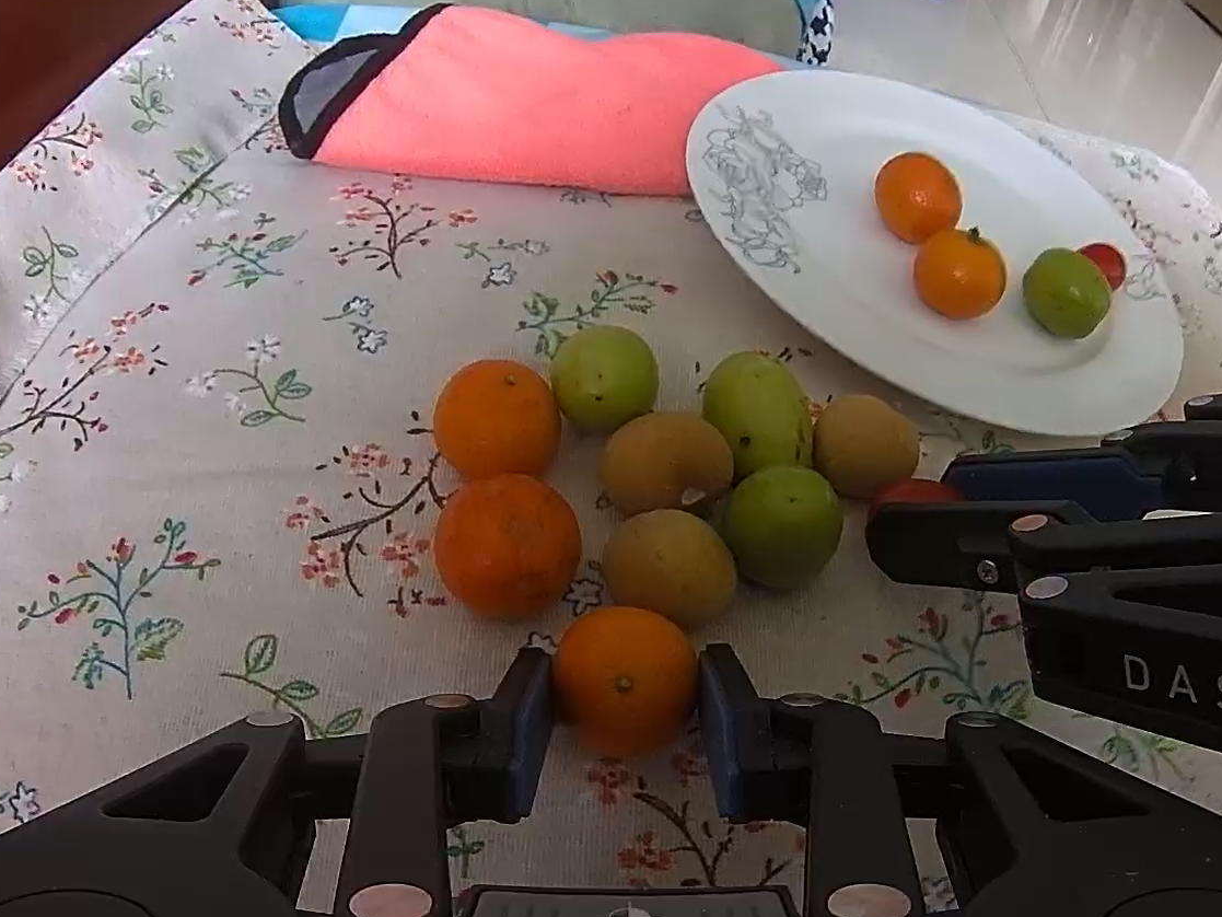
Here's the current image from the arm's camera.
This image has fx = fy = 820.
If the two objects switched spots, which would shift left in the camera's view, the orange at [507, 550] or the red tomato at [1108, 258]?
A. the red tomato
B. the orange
A. the red tomato
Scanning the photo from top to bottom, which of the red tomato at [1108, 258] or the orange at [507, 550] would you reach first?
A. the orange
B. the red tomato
B. the red tomato
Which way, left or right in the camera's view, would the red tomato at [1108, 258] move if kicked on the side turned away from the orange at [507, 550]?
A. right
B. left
B. left
